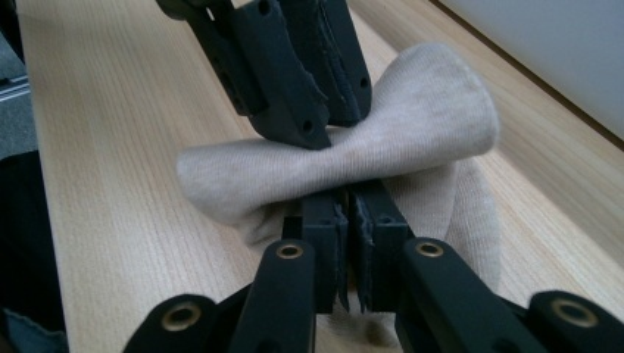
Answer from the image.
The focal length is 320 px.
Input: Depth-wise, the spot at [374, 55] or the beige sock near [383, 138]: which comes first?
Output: the beige sock near [383, 138]
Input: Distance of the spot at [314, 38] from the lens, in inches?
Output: 3.1 in
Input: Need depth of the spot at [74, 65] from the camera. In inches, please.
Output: 6.6 in
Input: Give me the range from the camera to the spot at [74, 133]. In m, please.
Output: 0.146 m
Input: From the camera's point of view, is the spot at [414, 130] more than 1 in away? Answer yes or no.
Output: yes
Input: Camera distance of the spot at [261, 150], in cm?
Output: 7.6 cm
